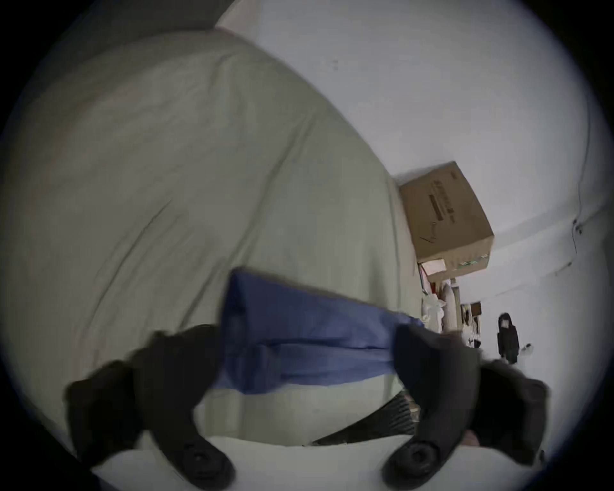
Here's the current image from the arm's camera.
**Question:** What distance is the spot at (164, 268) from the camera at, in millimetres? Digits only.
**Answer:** 132

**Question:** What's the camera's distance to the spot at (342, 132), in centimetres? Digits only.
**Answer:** 63.3

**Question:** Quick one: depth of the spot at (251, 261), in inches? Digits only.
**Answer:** 8.0

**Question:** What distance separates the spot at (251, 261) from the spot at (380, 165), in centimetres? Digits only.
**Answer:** 103.4

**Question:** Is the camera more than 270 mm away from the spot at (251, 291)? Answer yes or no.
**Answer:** no

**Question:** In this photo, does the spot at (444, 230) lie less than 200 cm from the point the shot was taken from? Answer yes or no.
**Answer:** yes

